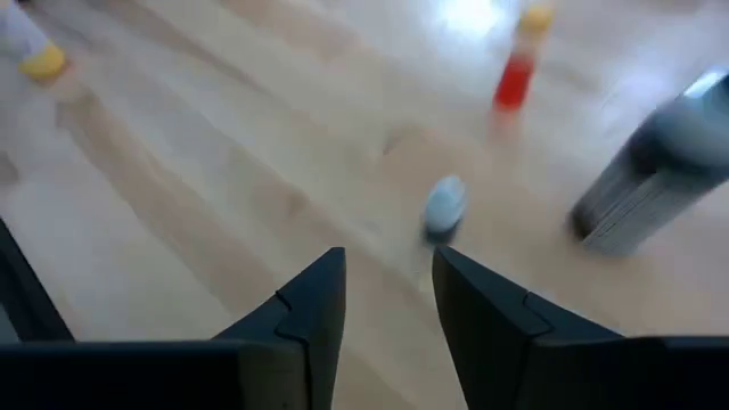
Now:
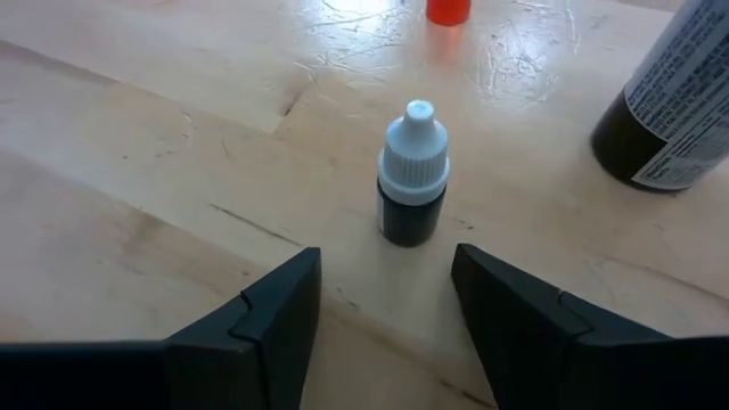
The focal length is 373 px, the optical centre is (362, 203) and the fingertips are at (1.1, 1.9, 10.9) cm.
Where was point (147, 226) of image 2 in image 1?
[300, 204]
